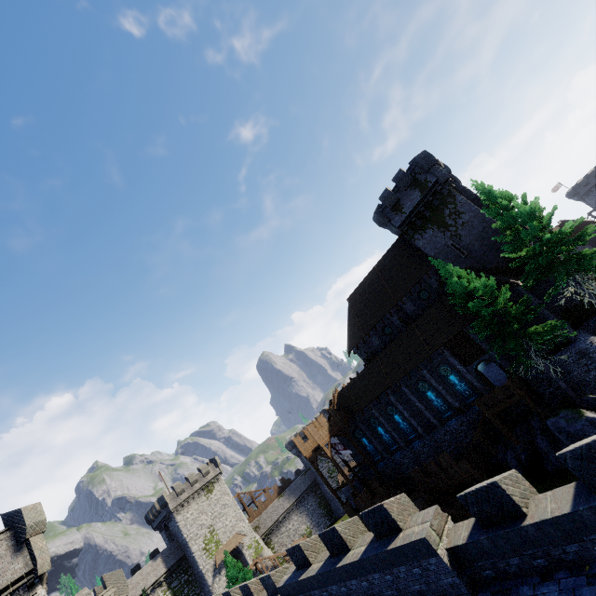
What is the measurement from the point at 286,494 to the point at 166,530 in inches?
860

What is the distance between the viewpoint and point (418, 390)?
30.7m

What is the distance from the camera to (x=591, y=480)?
21.6ft

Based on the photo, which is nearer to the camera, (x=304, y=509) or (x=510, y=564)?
(x=510, y=564)

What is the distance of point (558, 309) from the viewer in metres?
24.9

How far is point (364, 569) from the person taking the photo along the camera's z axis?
10461 millimetres

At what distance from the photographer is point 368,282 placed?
37844mm

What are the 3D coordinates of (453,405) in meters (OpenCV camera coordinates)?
(14.96, 10.38, 28.75)

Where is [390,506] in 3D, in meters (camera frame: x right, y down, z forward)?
(3.22, 7.22, 10.34)

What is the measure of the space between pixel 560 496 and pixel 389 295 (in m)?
27.6

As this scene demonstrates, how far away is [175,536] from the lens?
48938 mm

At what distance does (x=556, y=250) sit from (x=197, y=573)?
202 ft

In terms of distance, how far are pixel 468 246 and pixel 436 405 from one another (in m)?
15.9

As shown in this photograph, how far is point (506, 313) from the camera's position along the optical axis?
72.0 ft

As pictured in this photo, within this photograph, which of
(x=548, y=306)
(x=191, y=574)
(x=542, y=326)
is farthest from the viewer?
(x=191, y=574)

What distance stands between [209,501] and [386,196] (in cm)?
5627

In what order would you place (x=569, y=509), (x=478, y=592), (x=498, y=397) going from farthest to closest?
(x=498, y=397) → (x=478, y=592) → (x=569, y=509)

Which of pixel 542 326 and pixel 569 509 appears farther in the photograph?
pixel 542 326

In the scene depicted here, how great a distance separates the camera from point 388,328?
3481 centimetres

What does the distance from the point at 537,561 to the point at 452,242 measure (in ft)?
85.8

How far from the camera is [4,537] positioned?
17.6 metres

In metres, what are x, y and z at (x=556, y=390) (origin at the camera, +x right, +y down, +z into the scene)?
(20.04, 7.19, 23.11)

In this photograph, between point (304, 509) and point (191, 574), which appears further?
point (304, 509)
